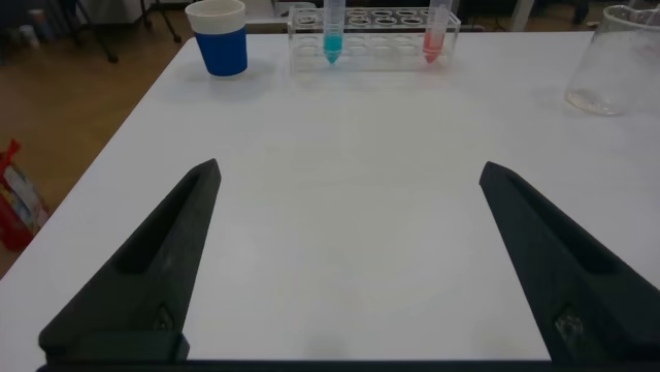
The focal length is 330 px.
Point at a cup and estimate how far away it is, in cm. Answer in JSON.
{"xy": [230, 50], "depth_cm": 44.9}
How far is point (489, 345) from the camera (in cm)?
21.6
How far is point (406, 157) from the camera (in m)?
0.353
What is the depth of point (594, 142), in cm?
37.4
